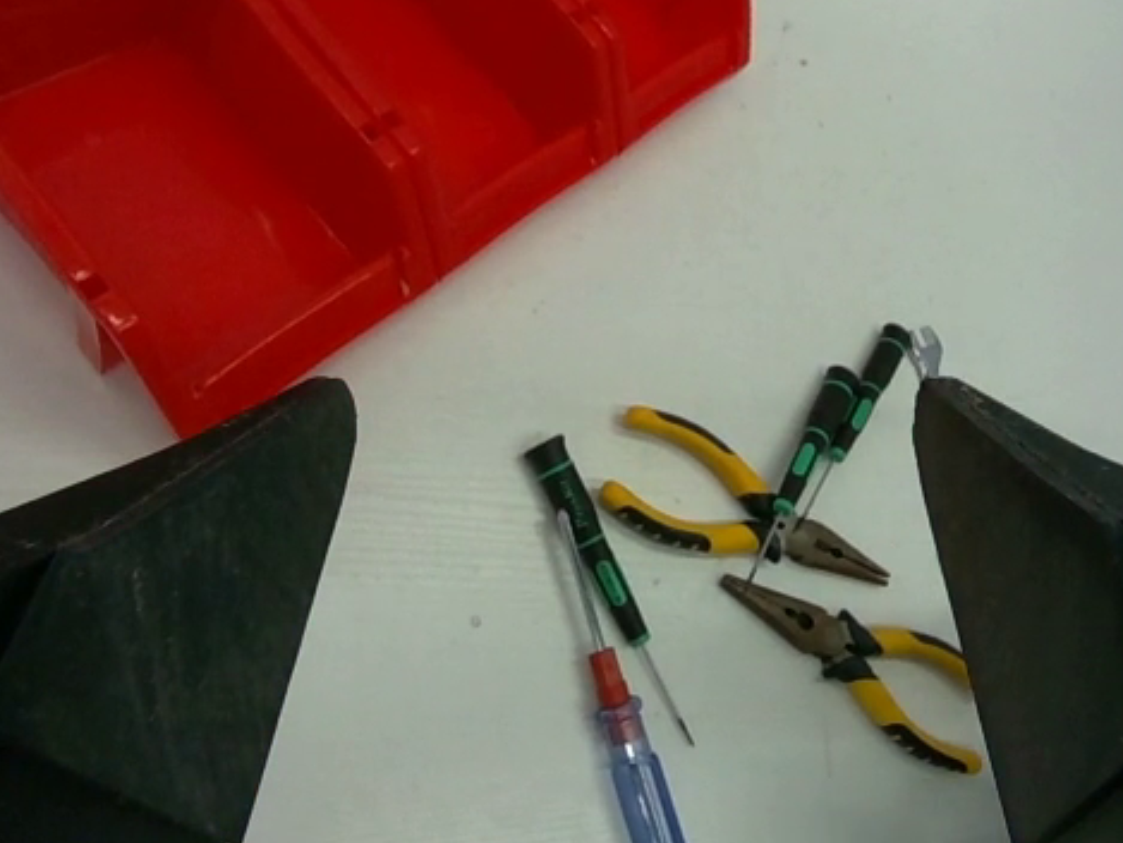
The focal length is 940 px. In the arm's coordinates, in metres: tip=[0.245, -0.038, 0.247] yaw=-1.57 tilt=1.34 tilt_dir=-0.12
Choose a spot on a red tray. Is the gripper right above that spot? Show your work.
Red tray: at (281, 70)
Going straight down, the gripper lands at: (337, 583)
Error right in the picture ~ -0.057 m
Error up in the picture ~ 0.181 m
Picture right, in the arm's axes = (cos(yaw), sin(yaw)) = (cos(-1.57), sin(-1.57)) = (0.001, -1.000)
Picture up, in the arm's axes = (-sin(yaw), cos(yaw)) = (1.000, 0.001)
Move = error right * picture right + error up * picture up = -0.057 * (0.001, -1.000) + 0.181 * (1.000, 0.001) = (0.181, 0.057) m
Target = tip + move = (0.245, -0.038) + (0.181, 0.057) = (0.426, 0.019) m
Distance to move = sqrt(0.181**2 + 0.057**2) = 0.190 m
Lined up (within 0.02 m)? 0.190 >= 0.02, so no
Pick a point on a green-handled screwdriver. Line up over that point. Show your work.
Green-handled screwdriver: at (839, 389)
Going straight down, the gripper lands at: (337, 583)
Error right in the picture ~ 0.241 m
Error up in the picture ~ 0.111 m
Picture right, in the arm's axes = (cos(yaw), sin(yaw)) = (cos(-1.57), sin(-1.57)) = (0.001, -1.000)
Picture up, in the arm's axes = (-sin(yaw), cos(yaw)) = (1.000, 0.001)
Move = error right * picture right + error up * picture up = 0.241 * (0.001, -1.000) + 0.111 * (1.000, 0.001) = (0.111, -0.241) m
Target = tip + move = (0.245, -0.038) + (0.111, -0.241) = (0.356, -0.279) m
Distance to move = sqrt(0.111**2 + (-0.241)**2) = 0.265 m
Lined up to begin with (within 0.02 m)? 0.265 >= 0.02, so no
